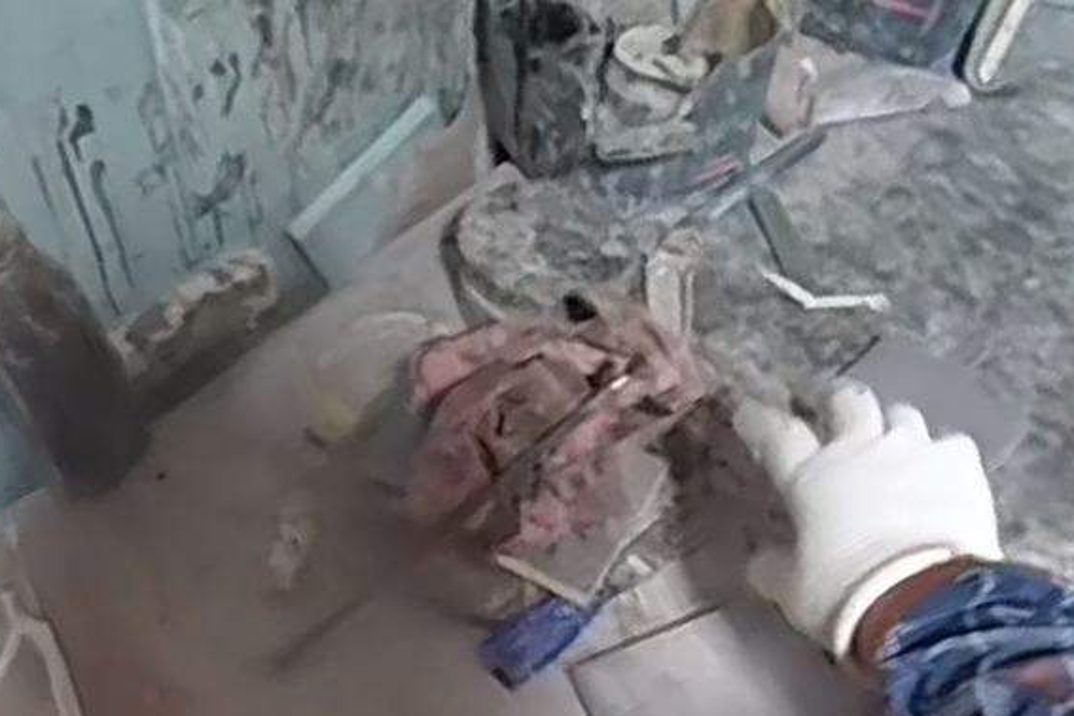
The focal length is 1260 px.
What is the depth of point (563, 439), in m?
0.641
